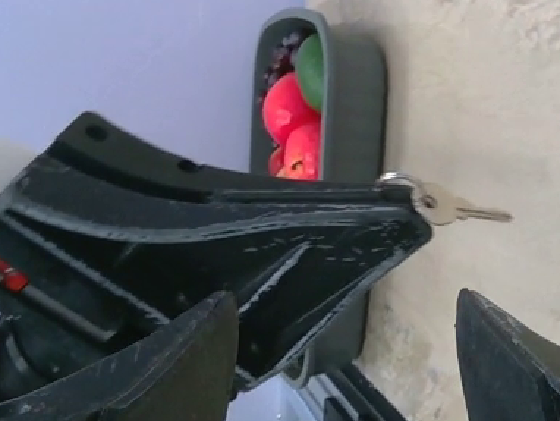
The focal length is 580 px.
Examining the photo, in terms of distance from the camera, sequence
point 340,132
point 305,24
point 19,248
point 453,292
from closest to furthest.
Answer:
point 19,248 → point 453,292 → point 340,132 → point 305,24

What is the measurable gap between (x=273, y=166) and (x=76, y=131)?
401 millimetres

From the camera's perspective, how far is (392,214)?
167 mm

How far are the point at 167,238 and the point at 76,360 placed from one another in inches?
1.96

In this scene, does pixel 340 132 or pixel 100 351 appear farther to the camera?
pixel 340 132

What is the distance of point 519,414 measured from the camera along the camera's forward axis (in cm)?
8.7

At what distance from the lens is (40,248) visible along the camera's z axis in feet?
0.574

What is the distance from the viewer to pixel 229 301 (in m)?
0.139

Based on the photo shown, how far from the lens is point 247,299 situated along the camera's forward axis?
0.606 ft

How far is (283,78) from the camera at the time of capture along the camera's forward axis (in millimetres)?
552

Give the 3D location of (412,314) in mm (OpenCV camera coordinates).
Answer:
(106, 83, 449)

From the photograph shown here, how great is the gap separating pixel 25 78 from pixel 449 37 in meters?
0.473

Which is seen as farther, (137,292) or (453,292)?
(453,292)

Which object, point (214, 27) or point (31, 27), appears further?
point (214, 27)

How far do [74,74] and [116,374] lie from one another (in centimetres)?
63.8

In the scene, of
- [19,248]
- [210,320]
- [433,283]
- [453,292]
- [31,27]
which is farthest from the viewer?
[31,27]

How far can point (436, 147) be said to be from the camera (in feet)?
1.355

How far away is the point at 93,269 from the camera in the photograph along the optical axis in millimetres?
177

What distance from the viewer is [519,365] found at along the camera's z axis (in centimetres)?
8.9

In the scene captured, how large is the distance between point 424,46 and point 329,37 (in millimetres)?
75

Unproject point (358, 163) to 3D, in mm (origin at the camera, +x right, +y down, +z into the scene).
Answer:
(66, -39, 480)

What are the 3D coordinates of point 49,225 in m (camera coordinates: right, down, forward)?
(-0.065, 0.004, 0.172)

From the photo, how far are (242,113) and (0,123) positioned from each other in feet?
0.867
